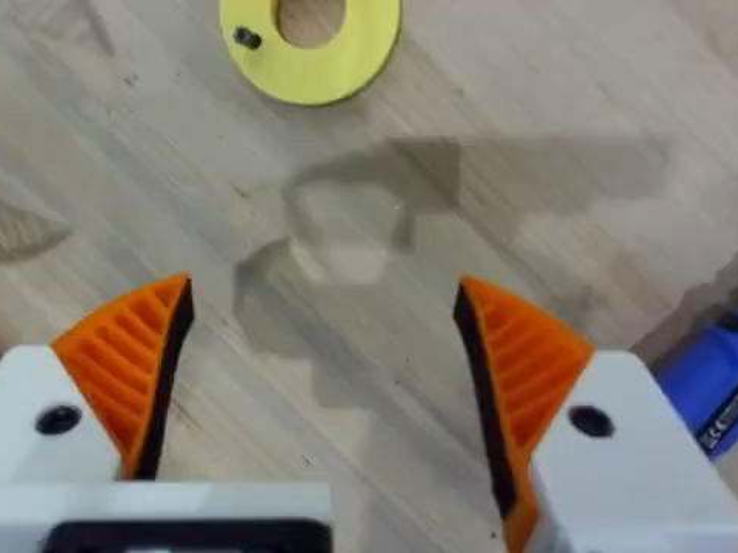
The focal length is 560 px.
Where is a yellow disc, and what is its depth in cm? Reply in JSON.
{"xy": [311, 31], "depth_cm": 28.9}
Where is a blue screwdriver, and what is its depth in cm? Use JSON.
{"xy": [734, 369], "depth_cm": 26.1}
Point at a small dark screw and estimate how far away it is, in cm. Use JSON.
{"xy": [246, 37], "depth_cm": 26.8}
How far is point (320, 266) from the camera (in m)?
0.316
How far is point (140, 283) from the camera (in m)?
0.332
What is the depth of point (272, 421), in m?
0.339
